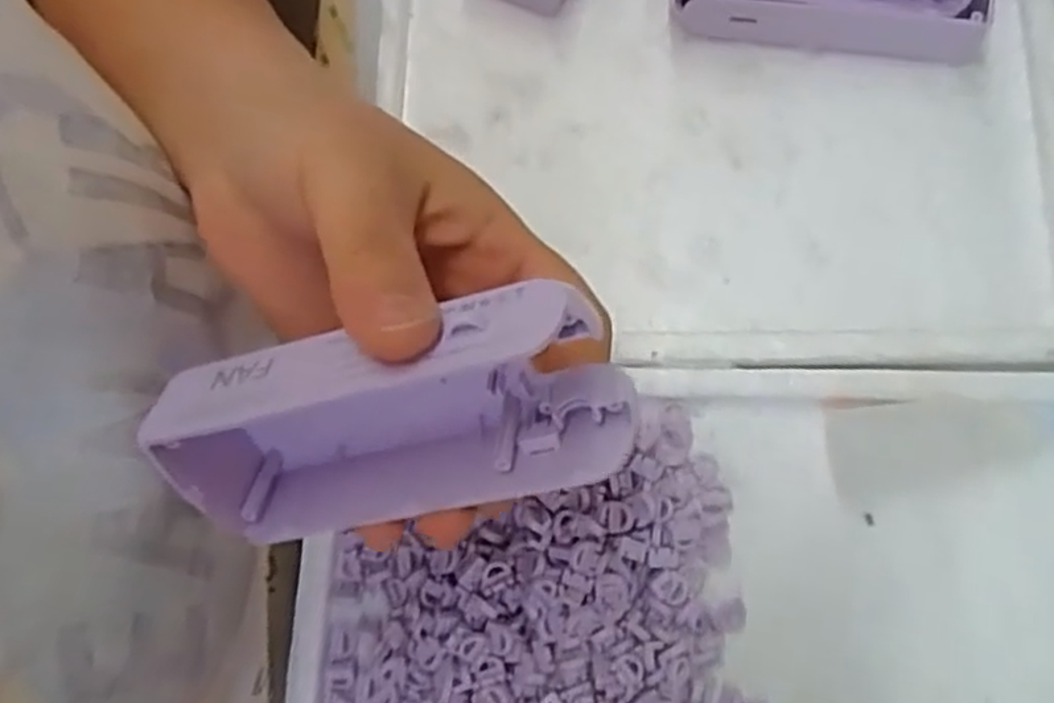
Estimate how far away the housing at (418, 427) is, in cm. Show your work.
Edge pixels: (161, 471), (624, 373)
True size ≈ 11.3 cm
Apparent size = sqrt((624 - 161)^2 + (471 - 373)^2) = 473 px
Focal length ≈ 830 px
Distance = focal length * true size / apparent size = 830 * 11.3 / 473 = 19.8 cm
